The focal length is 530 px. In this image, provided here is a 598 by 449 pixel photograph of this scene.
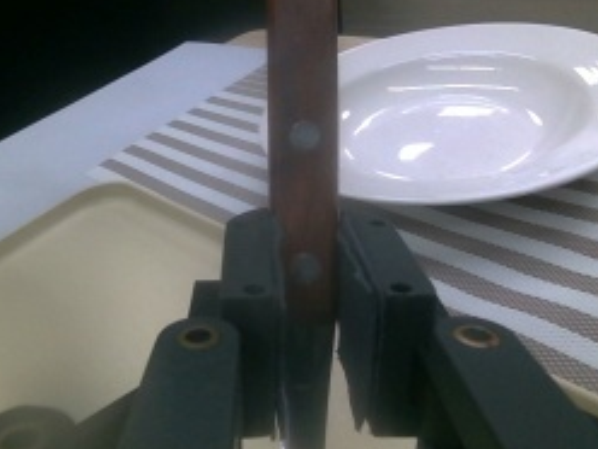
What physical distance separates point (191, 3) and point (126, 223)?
0.72 m

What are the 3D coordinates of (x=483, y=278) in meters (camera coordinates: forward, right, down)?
(0.237, 0.080, 0.024)

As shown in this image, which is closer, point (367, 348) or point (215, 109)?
point (367, 348)

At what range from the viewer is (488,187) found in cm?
23.6

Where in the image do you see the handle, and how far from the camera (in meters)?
(302,88), 0.090 meters

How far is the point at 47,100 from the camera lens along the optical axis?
0.74 metres

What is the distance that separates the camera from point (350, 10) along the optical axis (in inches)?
64.13

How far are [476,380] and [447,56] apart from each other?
1.147 feet

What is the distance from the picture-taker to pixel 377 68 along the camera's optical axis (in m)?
0.38

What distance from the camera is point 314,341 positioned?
91 millimetres

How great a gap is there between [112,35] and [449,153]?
67.5cm

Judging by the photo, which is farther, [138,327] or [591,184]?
[591,184]

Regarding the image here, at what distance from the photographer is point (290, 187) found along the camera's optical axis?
8.8cm

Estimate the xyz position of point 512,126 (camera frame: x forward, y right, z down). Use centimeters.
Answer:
(31.7, 12.4, -5.7)

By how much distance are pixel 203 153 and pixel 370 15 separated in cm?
137.9

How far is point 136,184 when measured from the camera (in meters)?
0.36

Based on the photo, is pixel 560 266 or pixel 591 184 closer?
pixel 560 266

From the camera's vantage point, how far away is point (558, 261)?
0.24m
